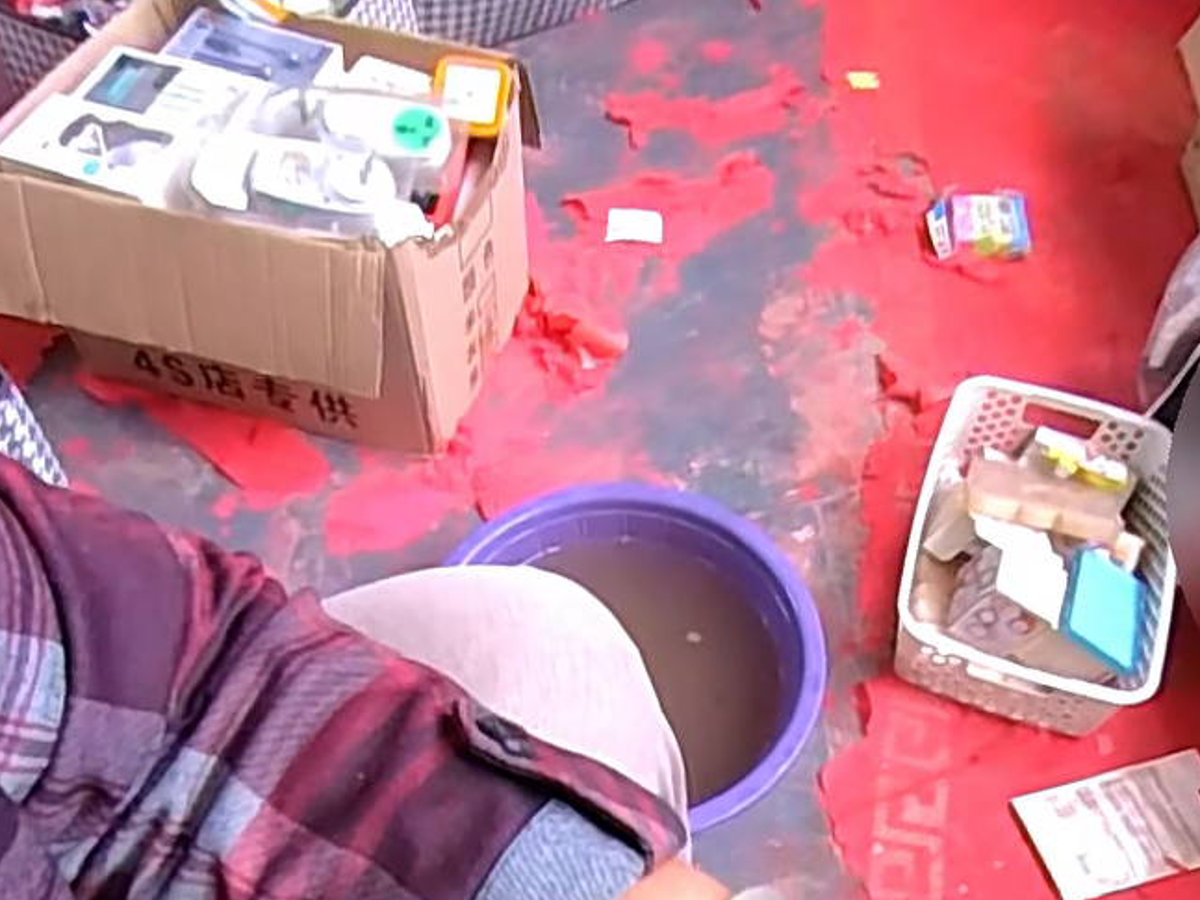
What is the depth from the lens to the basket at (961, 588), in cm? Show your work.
Edge pixels: (1032, 383), (1032, 727)
Physical size across the view: about 29.0 cm
Size in the image = 727 - 383 = 344 px
Focal length: about 1090 px
Depth = focal length * physical size / size in the image = 1090 * 29.0 / 344 = 91.9 cm
